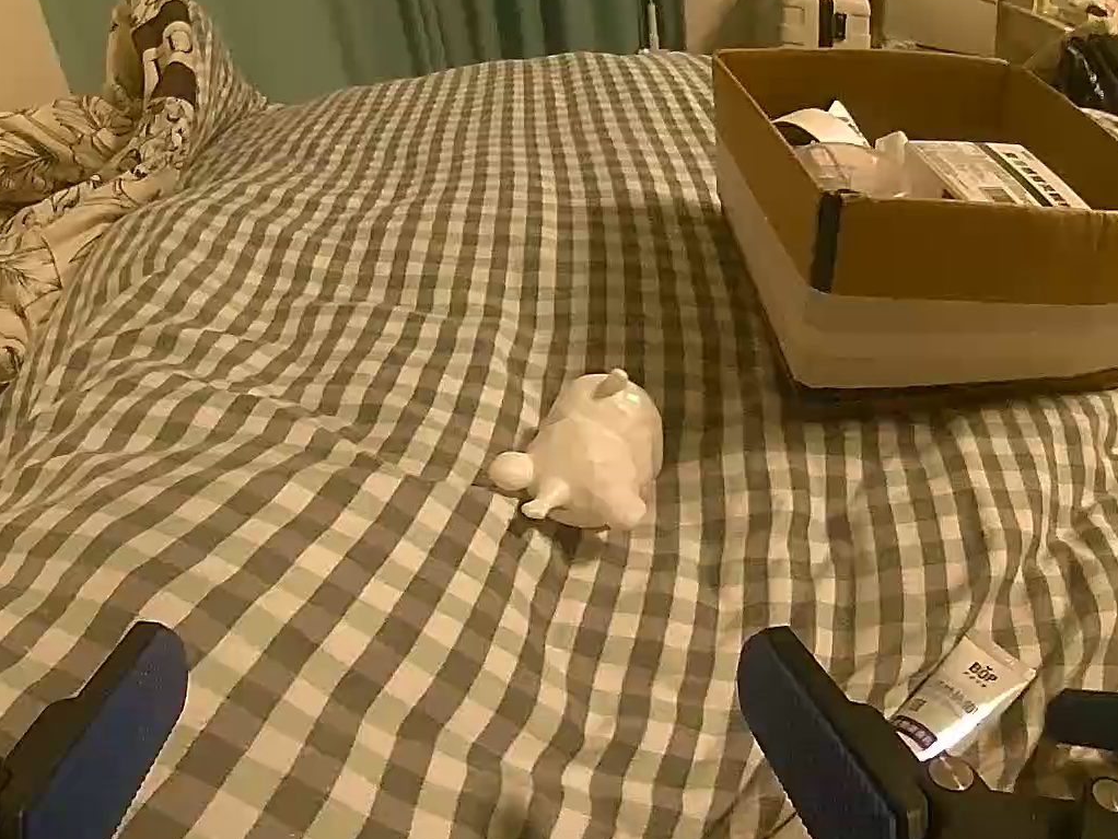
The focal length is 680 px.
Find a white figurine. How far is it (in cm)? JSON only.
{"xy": [592, 454], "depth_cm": 23.2}
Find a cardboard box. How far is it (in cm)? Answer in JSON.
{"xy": [980, 282], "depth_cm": 19.8}
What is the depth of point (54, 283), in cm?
38.5
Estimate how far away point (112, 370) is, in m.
0.269
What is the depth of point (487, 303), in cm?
34.8
